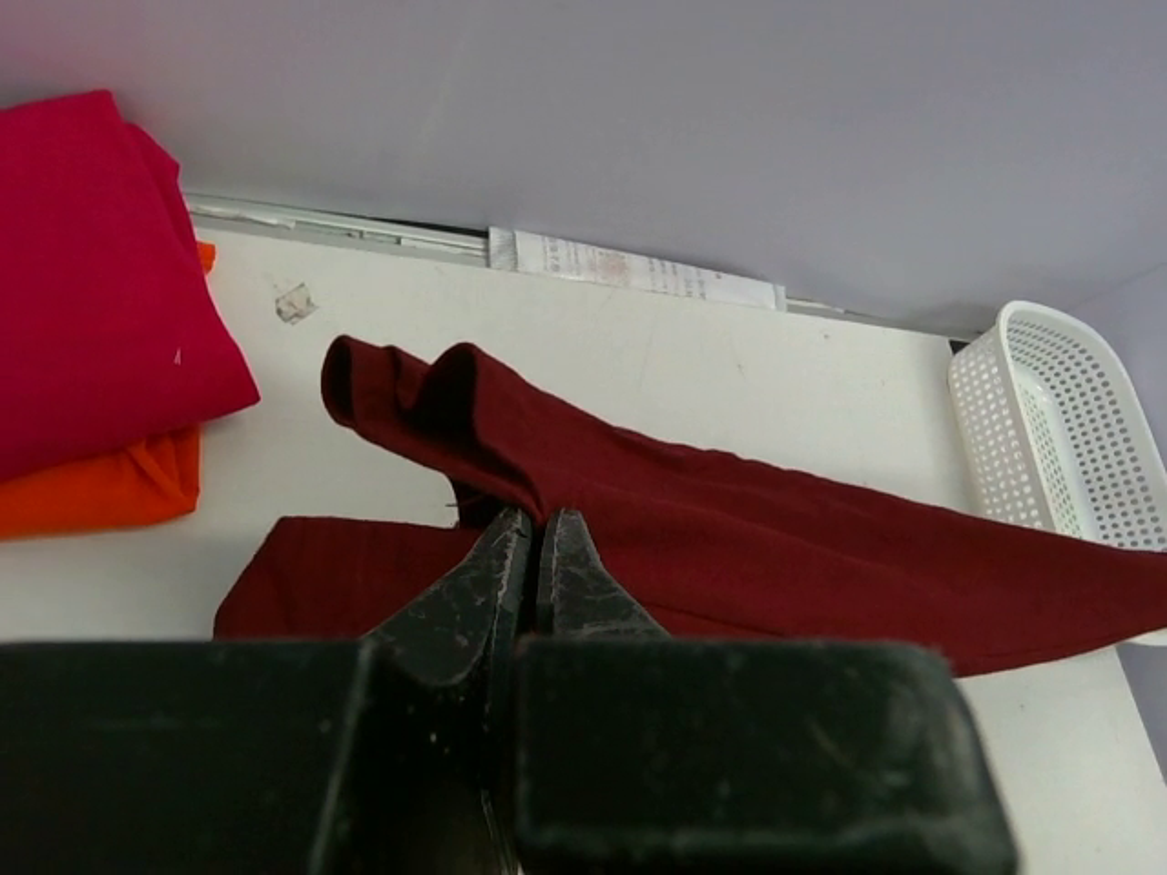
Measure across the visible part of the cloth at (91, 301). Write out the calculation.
Physical size ≈ 19.6 cm
Opposite edges: (37, 105), (131, 444)
Apparent size = √((131 - 37)² + (444 - 105)²) = 352 px
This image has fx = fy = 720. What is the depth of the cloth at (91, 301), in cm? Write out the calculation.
Depth = focal length · physical size / apparent size = 720 · 19.6 / 352 = 40.1 cm
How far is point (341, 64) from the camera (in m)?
0.42
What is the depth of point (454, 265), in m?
0.55
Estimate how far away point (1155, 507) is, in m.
0.77
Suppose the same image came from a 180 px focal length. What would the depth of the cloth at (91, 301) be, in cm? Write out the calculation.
Depth = focal length · physical size / apparent size = 180 · 19.6 / 352 = 10.0 cm
